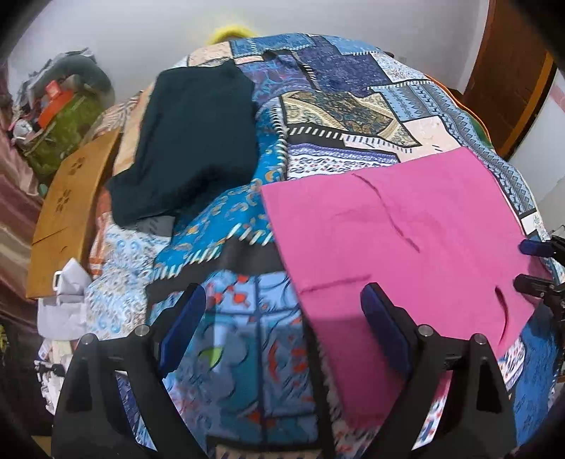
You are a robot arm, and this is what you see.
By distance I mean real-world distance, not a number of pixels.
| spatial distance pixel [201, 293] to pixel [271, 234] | 8.1 cm. |
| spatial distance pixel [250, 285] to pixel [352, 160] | 20.2 cm. |
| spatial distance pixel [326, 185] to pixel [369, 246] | 7.3 cm. |
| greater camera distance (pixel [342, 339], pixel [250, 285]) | Pixel [250, 285]. |
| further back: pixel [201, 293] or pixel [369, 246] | Pixel [369, 246]. |
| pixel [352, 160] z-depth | 25.8 cm. |
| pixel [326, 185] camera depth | 19.1 cm. |
